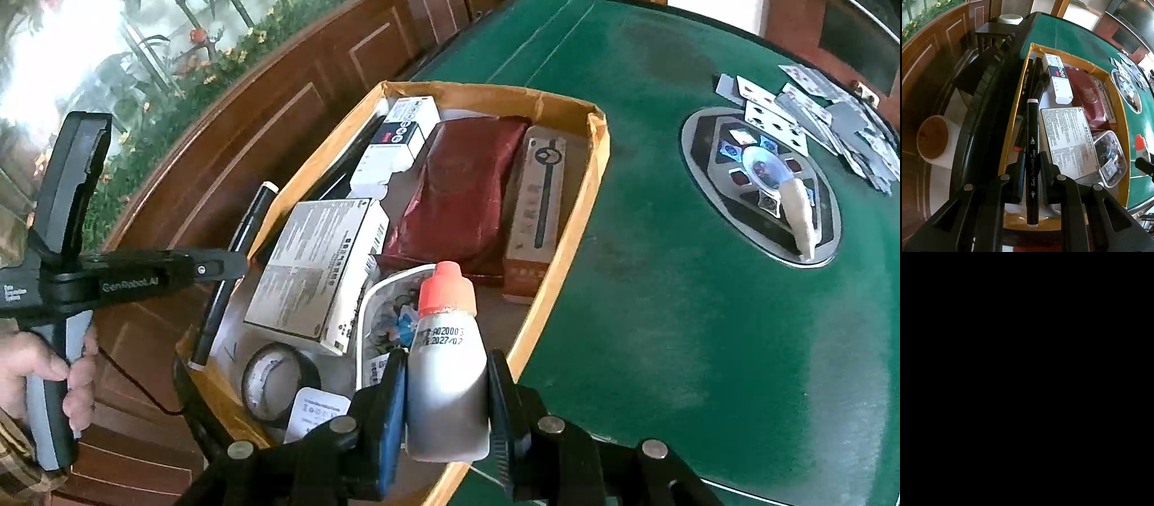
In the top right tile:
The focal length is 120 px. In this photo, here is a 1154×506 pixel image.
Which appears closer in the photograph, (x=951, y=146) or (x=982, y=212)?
(x=982, y=212)

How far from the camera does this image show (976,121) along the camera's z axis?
0.18 meters

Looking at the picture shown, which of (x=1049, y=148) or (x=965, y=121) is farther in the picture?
(x=965, y=121)

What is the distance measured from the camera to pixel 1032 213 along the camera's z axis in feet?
0.33

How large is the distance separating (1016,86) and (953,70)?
105.2 cm

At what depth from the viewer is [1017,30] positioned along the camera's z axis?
0.948 feet

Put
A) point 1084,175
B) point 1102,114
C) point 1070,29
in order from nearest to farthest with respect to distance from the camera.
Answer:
point 1084,175, point 1102,114, point 1070,29

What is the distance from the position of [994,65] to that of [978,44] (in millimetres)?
929

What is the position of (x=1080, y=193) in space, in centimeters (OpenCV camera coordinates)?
(3.5, 4.5, 6.6)

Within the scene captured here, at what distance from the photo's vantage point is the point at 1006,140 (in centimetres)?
14.1

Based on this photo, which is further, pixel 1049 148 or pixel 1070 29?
pixel 1070 29

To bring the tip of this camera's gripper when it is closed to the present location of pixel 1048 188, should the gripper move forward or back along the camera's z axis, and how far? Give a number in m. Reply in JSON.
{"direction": "back", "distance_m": 0.058}

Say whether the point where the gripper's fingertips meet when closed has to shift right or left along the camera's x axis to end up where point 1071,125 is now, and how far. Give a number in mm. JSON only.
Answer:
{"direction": "right", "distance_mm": 53}

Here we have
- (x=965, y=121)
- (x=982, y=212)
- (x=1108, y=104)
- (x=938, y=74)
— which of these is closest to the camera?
(x=982, y=212)

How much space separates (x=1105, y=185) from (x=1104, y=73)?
0.26 metres

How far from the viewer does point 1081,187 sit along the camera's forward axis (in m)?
0.07

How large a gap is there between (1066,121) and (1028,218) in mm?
128

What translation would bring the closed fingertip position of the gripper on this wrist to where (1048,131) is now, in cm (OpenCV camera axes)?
(2.0, -3.0, 1.4)

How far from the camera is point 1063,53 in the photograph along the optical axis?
22.1 cm

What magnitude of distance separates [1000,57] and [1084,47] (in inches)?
12.86

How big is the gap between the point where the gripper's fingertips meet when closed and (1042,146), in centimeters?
1.8

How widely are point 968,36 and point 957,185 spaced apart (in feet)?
4.42

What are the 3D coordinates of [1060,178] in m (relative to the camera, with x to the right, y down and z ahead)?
(0.023, 0.037, 0.077)

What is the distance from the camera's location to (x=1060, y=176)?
7.8 cm

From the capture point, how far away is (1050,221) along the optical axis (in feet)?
0.42

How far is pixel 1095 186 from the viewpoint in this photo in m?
0.06

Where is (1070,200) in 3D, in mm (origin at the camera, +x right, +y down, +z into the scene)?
(24, 43, 56)
